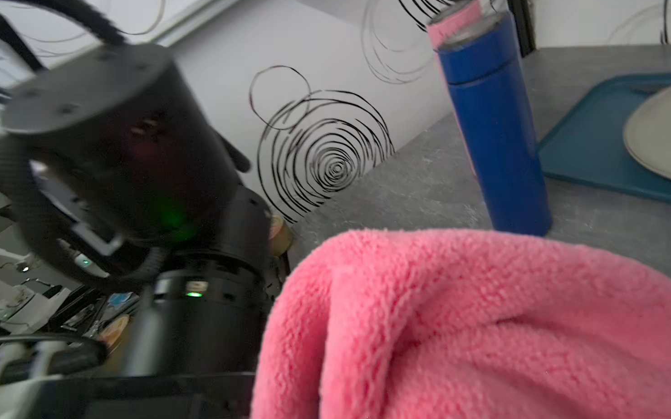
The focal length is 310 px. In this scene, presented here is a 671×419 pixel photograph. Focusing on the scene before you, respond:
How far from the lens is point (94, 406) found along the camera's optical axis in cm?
9.0

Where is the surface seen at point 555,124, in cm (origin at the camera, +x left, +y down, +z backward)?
(-34.4, -12.4, -43.8)

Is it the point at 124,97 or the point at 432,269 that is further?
the point at 124,97

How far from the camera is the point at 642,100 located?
37.0 cm

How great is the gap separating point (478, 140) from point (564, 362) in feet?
0.843

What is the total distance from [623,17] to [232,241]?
75.6cm

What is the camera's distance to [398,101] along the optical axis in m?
0.694

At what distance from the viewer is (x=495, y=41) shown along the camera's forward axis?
0.747ft

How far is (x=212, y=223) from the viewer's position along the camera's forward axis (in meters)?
0.156

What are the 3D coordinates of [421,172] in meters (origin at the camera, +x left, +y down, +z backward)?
(-0.161, -0.063, -0.550)

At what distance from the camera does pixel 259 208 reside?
0.183 meters

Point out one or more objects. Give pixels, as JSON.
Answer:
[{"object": "cloth", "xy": [528, 350]}]

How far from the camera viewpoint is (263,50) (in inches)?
23.66

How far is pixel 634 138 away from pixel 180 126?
450 millimetres

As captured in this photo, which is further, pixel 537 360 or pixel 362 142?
pixel 362 142

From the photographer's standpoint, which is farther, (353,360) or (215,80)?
(215,80)

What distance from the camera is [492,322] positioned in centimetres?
6.1

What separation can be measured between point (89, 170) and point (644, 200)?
441mm
